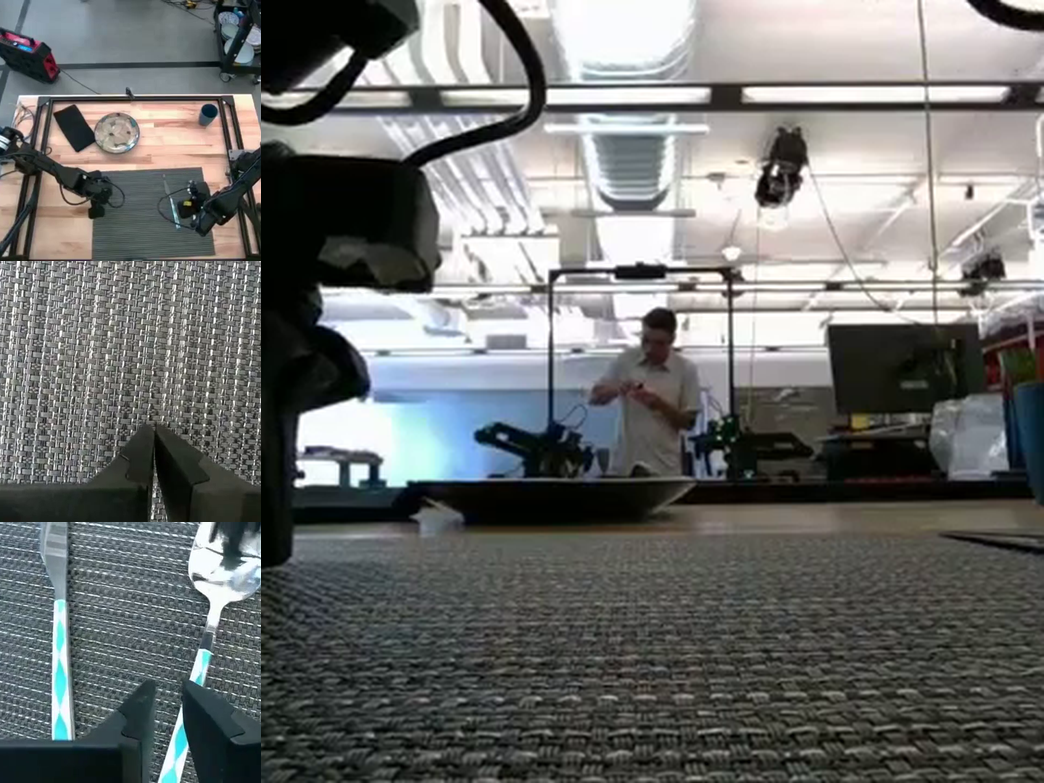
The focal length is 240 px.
**Question:** What is the distance between the spot at pixel (x=137, y=618) and the spoon @ (x=230, y=566), measured point to point?
A) 10 centimetres
B) 6 centimetres
C) 23 centimetres
D) 15 centimetres
**Answer:** B) 6 centimetres

**Question:** What is the distance between the spot at pixel (x=10, y=621) and the spot at pixel (x=58, y=634), measured point to point?
A) 8 centimetres
B) 4 centimetres
C) 2 centimetres
**Answer:** B) 4 centimetres

**Question:** What is the distance between the spot at pixel (x=4, y=665) and the spot at pixel (x=156, y=591), measured point to point?
A) 7 centimetres
B) 4 centimetres
C) 12 centimetres
**Answer:** C) 12 centimetres

**Question:** What is the distance between the spot at pixel (x=65, y=549) and the spot at pixel (x=195, y=602), measured point to point?
A) 16 centimetres
B) 48 centimetres
C) 28 centimetres
D) 9 centimetres
**Answer:** D) 9 centimetres

**Question:** Depth reading at the spoon @ (x=230, y=566)?
A) 13 centimetres
B) 7 centimetres
**Answer:** A) 13 centimetres

**Question:** Can you tell how far the spot at pixel (x=195, y=602) is from the camera?
A) 50 centimetres
B) 95 centimetres
C) 27 centimetres
D) 14 centimetres
**Answer:** D) 14 centimetres

